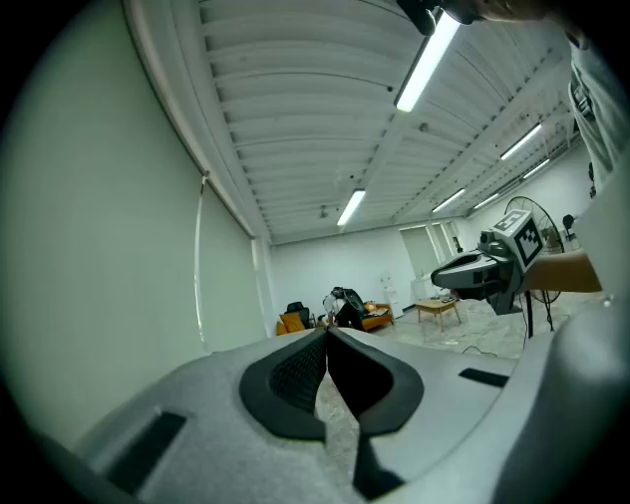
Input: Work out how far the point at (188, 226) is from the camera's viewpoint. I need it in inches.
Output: Somewhere near 39.5 inches.
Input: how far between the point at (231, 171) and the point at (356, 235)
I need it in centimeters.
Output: Best guess: 354.3 centimeters.
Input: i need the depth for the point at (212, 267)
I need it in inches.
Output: I'd say 51.5 inches.
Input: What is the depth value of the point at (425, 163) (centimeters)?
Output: Its depth is about 219.0 centimeters.
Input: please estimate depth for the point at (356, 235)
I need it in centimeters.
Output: About 428.2 centimeters from the camera.
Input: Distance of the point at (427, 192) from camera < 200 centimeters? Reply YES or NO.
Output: NO
